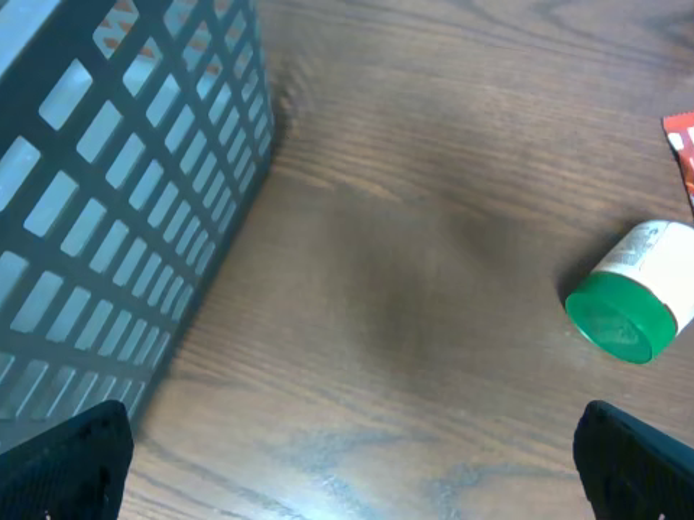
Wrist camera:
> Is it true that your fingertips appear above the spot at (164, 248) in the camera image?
no
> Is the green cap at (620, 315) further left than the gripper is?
no
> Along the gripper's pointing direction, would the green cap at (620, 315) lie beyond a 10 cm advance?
yes
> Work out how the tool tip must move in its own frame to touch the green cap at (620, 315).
right by 17.4 cm, down by 9.1 cm, forward by 18.3 cm
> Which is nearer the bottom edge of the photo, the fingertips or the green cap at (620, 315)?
the fingertips
